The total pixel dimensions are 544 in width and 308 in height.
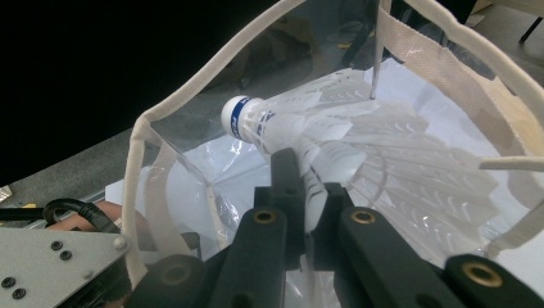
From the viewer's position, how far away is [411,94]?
41.3 cm

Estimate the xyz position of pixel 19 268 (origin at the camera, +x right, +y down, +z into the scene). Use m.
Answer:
(-0.116, 0.053, 0.128)

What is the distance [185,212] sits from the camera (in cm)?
35.2

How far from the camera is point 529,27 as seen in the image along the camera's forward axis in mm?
1513

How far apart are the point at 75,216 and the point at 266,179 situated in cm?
22.6

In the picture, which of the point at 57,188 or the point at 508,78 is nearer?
the point at 508,78

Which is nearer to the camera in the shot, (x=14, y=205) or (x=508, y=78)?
(x=508, y=78)

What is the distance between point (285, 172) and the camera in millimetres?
95

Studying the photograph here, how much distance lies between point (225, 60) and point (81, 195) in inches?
56.54

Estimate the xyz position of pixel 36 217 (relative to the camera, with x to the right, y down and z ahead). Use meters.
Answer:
(-1.000, 0.270, 1.178)

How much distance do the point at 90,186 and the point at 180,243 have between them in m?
1.400

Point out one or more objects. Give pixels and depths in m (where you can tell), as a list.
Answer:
- bag (186,186): 0.374 m
- shuttlecock (308,128)

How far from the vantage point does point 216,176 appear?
37.9 cm

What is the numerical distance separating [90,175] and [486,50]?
5.265 feet

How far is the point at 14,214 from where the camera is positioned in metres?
1.136

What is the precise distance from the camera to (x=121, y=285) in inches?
7.39

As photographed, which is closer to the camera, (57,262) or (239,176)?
(57,262)

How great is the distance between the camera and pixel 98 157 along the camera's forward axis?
1.441m
